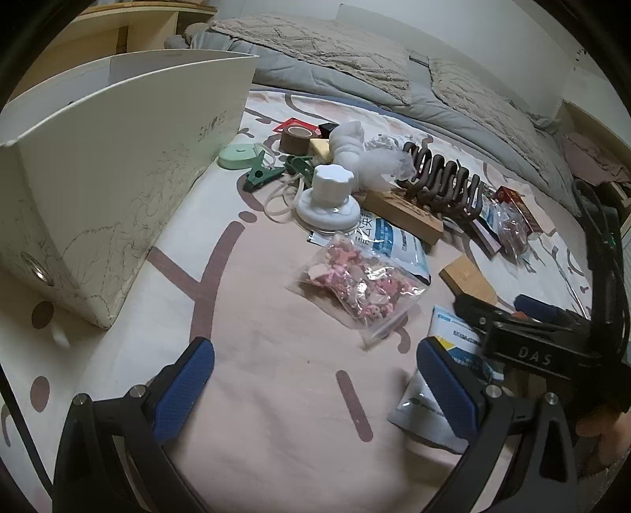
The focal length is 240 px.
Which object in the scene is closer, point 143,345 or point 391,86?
point 143,345

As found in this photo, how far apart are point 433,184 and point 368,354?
0.169 m

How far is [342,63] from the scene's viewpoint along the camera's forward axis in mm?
529

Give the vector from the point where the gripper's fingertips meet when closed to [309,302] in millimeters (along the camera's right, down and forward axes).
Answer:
(-2, -17, 5)

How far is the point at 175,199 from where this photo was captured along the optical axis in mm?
158

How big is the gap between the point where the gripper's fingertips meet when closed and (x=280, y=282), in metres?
0.035

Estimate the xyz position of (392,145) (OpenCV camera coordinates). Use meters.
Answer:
(0.096, -0.150, 0.253)

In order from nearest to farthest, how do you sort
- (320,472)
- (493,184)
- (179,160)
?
(320,472) < (179,160) < (493,184)

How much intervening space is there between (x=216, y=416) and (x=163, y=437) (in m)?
0.036

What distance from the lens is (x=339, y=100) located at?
400 mm

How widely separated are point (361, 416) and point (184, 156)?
7.81 inches

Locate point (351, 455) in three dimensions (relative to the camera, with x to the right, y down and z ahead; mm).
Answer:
(18, 84, 86)

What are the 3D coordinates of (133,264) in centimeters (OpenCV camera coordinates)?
(-10.9, -0.4, 11.8)

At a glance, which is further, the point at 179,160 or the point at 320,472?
the point at 179,160

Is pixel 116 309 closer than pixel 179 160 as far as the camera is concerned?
Yes

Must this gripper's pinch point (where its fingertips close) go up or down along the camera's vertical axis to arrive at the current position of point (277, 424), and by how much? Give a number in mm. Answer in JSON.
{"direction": "down", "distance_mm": 33}

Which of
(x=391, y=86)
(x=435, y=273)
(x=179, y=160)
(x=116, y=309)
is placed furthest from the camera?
(x=391, y=86)

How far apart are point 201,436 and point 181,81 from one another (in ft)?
0.586

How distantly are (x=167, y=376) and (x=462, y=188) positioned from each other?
0.261m

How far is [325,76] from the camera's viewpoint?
0.537m

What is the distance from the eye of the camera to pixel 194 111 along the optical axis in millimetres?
126

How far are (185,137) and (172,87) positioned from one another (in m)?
0.052

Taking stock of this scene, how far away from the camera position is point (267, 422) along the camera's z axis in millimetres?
91

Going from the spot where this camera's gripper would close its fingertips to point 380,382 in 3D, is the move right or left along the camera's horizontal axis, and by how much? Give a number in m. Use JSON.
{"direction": "right", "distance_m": 0.035}

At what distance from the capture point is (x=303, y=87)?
0.546 metres

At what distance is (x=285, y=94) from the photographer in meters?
0.360

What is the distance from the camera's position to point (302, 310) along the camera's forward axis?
13.1cm
